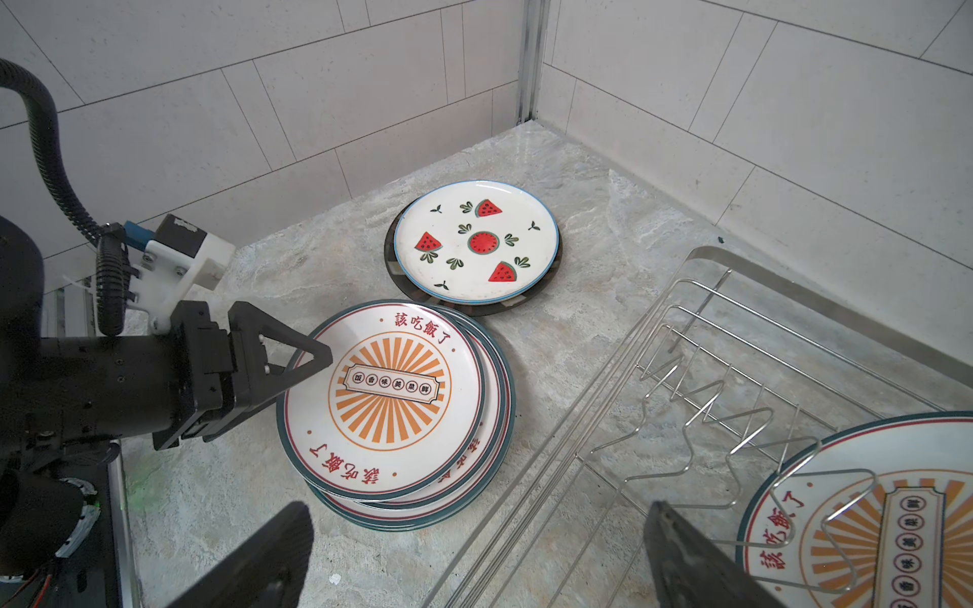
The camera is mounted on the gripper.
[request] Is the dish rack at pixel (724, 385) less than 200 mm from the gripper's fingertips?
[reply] no
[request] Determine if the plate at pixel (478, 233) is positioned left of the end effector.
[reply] no
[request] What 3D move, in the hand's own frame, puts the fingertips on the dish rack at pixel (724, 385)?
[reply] 264 mm right, then 117 mm down, then 220 mm forward
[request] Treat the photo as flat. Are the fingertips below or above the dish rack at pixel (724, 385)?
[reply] below
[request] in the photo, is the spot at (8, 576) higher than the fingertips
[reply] no
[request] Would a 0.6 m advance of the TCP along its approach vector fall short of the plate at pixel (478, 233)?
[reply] no
